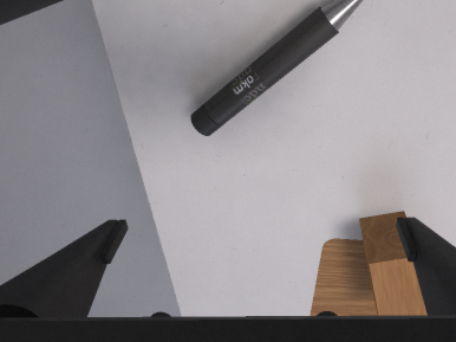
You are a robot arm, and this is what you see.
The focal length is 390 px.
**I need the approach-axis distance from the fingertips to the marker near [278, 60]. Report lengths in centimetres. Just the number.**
11.8

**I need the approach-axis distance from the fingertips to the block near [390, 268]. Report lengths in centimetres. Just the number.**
9.1

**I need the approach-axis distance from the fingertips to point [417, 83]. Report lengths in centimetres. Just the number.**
13.6

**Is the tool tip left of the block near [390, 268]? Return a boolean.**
True

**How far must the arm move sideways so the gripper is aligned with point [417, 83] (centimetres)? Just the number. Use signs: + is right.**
9.2

